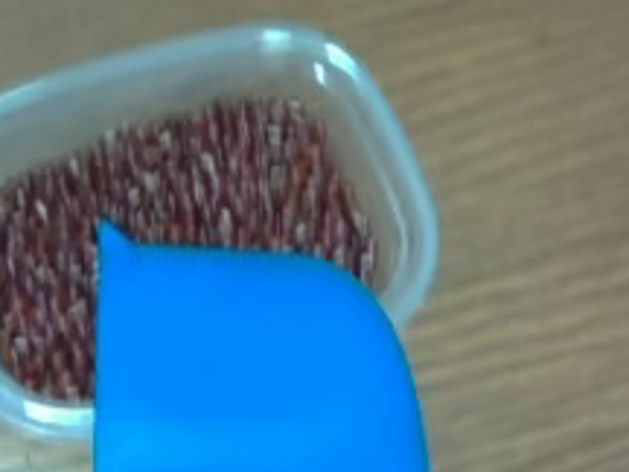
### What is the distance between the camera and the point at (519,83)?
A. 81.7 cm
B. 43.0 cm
B.

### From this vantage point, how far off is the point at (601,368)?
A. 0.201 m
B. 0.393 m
B.

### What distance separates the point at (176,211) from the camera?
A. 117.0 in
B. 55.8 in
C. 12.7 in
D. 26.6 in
C.

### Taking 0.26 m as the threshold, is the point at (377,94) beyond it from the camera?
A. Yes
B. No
A.

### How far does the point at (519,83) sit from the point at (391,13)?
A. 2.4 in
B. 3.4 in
A.

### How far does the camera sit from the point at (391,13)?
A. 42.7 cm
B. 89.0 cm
A.

